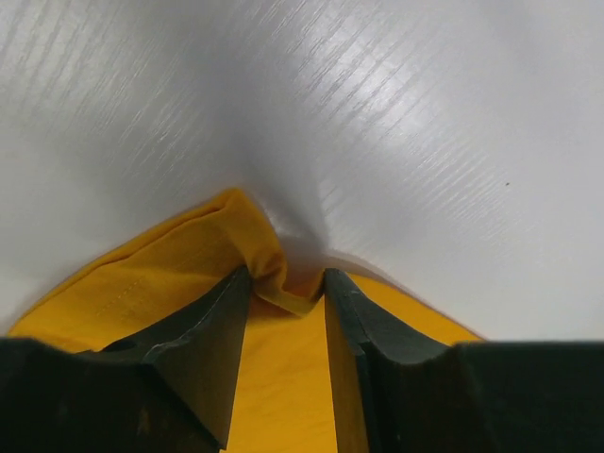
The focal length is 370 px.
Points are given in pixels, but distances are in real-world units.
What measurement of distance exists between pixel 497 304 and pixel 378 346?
0.169 m

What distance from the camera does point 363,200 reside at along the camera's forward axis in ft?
0.457

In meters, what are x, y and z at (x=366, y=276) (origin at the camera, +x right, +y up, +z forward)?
(0.028, -0.020, 0.167)

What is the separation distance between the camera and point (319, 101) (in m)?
0.111

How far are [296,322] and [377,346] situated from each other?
105mm

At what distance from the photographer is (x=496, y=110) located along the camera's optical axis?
0.128 metres

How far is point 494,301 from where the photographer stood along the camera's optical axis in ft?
0.678

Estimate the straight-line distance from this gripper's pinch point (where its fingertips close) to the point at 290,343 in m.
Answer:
0.049

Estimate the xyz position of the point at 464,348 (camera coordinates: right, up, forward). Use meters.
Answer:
(0.015, -0.011, 0.034)

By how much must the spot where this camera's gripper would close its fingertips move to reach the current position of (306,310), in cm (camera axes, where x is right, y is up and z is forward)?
(0.7, -1.6, 1.2)

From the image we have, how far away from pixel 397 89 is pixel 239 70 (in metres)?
0.049

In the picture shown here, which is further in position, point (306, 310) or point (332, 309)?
point (306, 310)

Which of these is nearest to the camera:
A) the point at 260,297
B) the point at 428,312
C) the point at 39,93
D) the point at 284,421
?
the point at 39,93

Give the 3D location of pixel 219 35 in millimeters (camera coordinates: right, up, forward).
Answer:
(-22, 50, 94)

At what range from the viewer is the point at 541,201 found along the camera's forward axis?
0.532 ft

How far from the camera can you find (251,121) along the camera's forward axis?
0.362 ft

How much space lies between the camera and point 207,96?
0.103 m

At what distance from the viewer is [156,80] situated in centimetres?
9.8

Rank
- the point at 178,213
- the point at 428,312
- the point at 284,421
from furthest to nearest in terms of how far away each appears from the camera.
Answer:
1. the point at 284,421
2. the point at 428,312
3. the point at 178,213

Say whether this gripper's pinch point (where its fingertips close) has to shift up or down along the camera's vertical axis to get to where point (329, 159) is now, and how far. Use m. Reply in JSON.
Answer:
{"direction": "up", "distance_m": 0.043}

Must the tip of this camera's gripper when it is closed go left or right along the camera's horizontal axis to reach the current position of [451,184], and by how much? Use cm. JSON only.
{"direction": "right", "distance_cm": 6.4}

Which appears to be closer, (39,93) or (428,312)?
(39,93)

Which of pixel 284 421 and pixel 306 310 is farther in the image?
pixel 284 421

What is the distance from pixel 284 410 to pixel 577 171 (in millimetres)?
197

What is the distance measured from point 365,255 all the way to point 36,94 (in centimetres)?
12.3

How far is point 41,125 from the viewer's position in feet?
0.322

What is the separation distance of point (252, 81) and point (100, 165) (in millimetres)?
51
